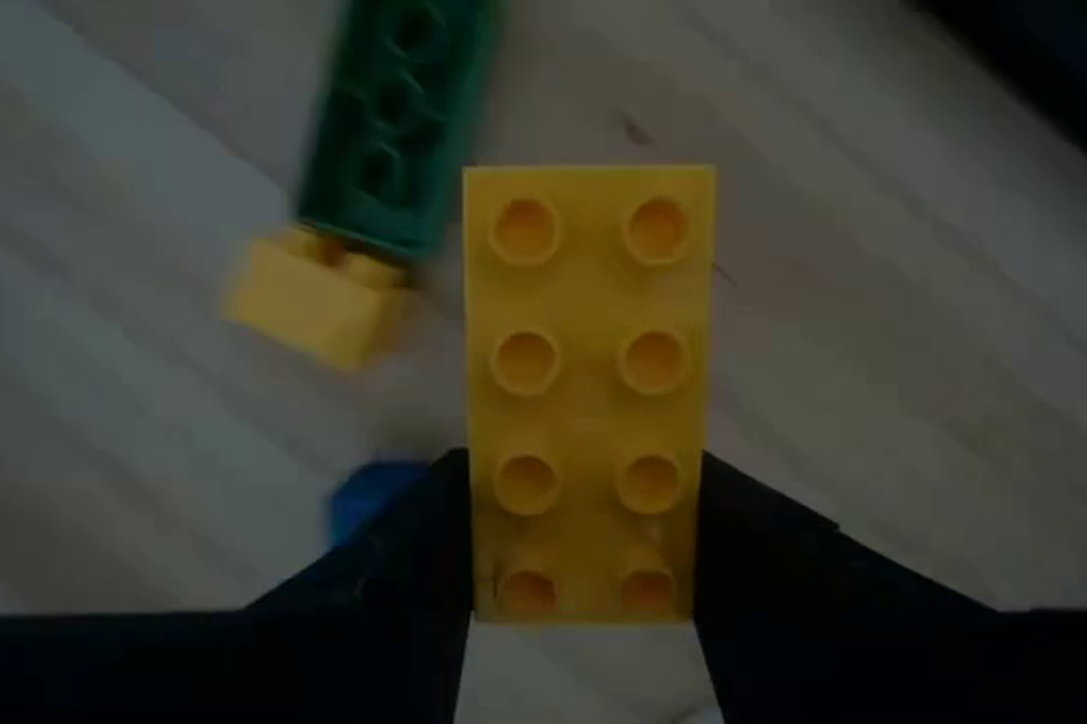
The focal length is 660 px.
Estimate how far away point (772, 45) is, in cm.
15.8
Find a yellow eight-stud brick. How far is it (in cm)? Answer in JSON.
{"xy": [583, 300], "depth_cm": 8.4}
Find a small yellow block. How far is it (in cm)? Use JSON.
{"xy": [312, 300], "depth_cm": 14.0}
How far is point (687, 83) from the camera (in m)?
0.160
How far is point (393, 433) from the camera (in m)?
0.176
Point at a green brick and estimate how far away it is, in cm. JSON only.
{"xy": [393, 136], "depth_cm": 14.4}
